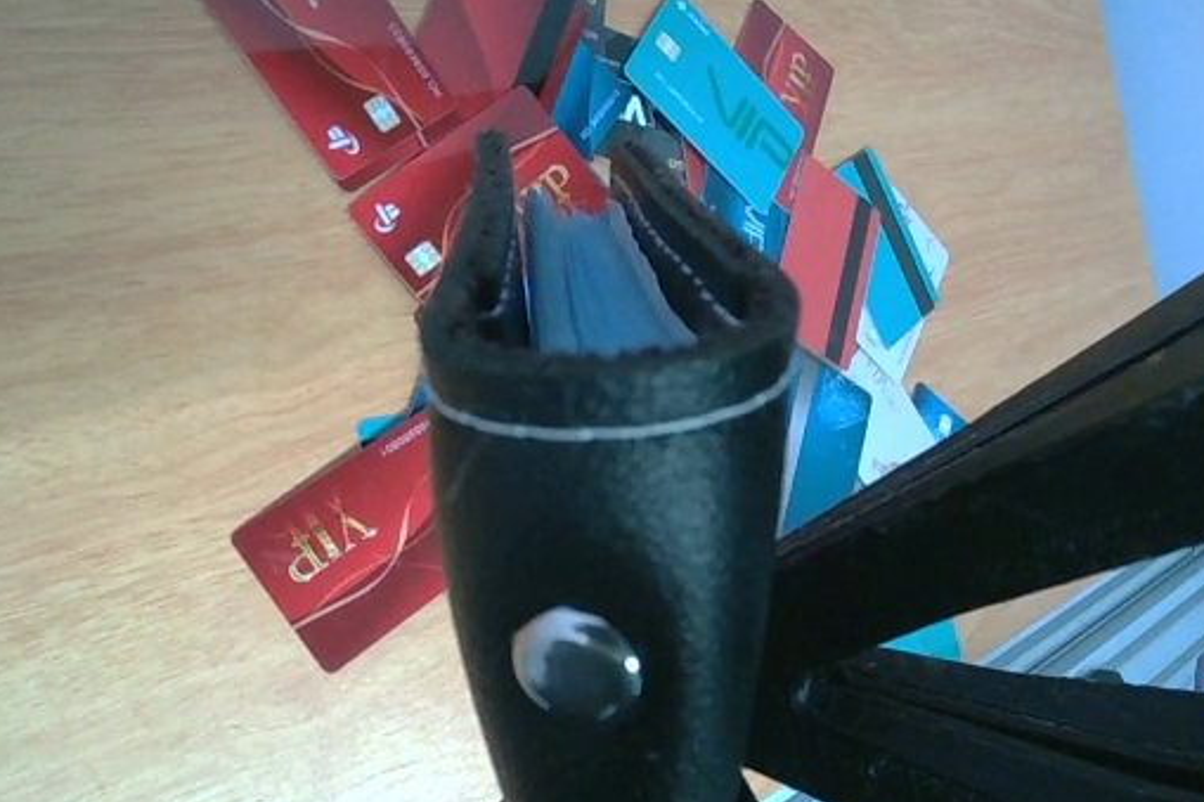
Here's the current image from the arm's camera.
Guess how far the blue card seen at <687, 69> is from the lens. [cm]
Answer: 37.8cm
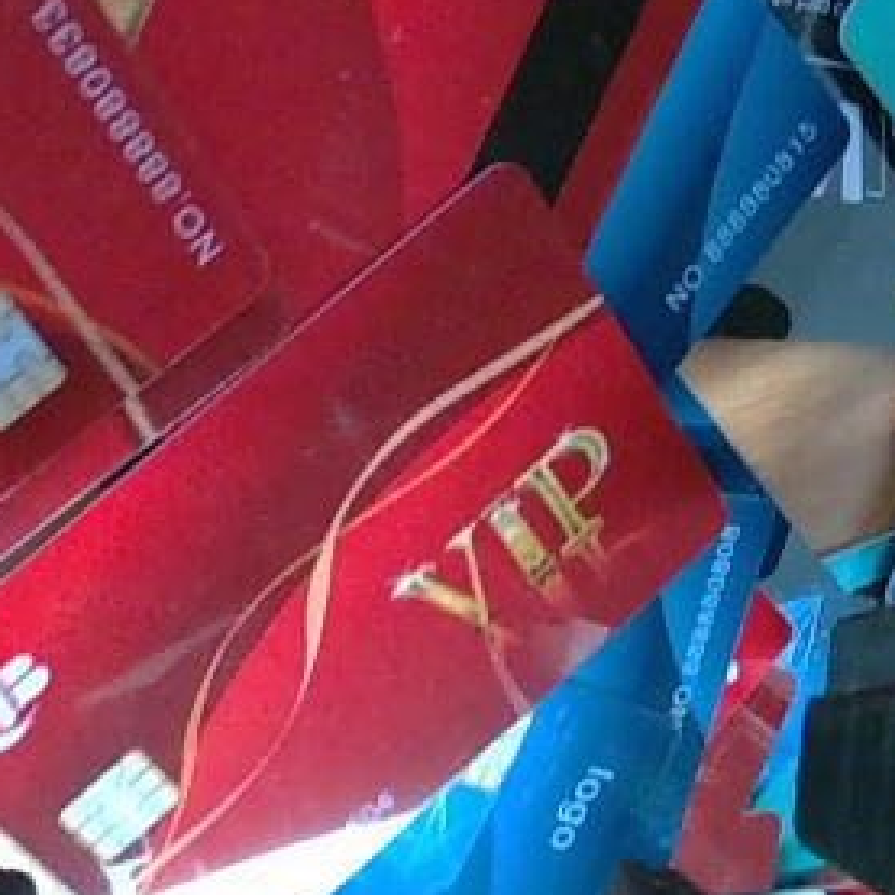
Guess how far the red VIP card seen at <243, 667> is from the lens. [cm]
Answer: 13.4cm
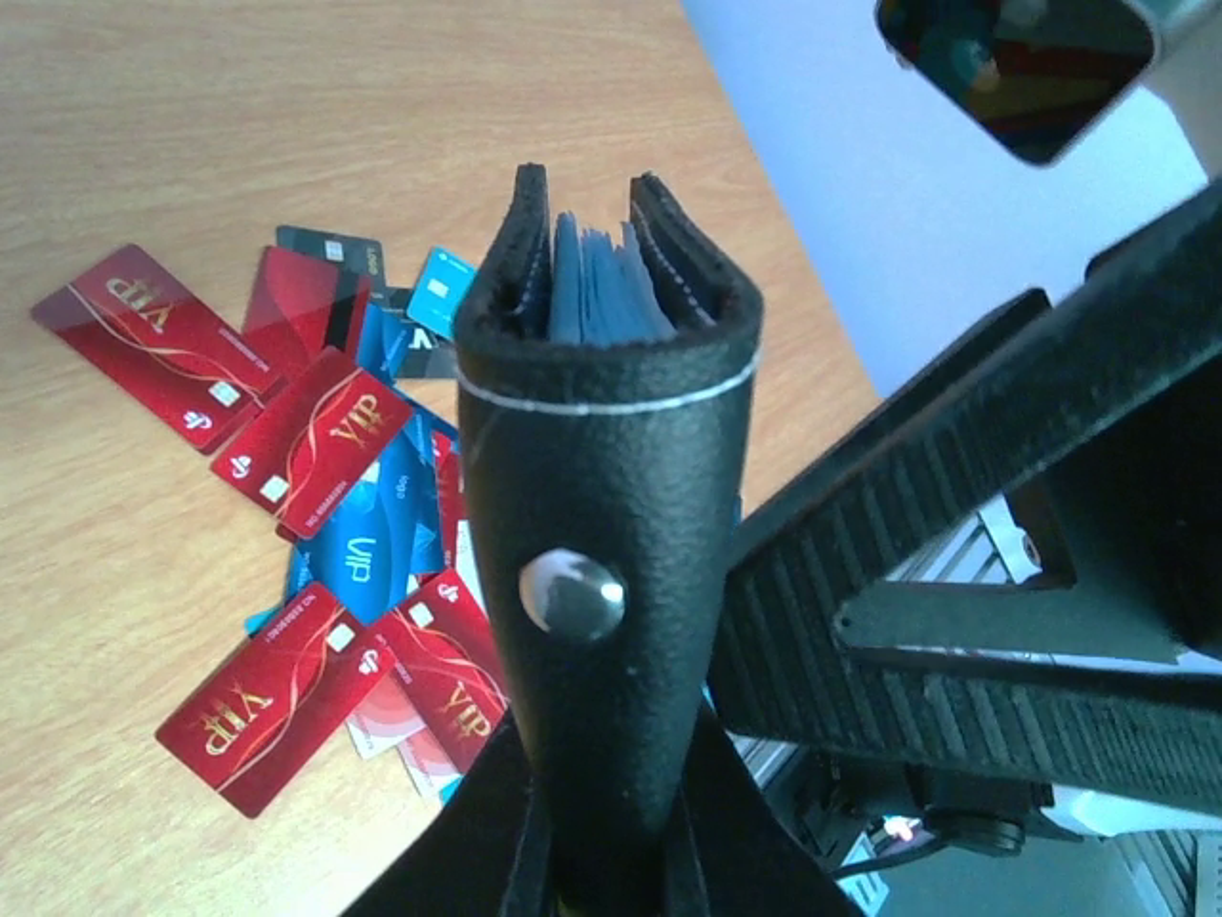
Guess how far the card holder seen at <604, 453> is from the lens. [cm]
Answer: 4.7cm
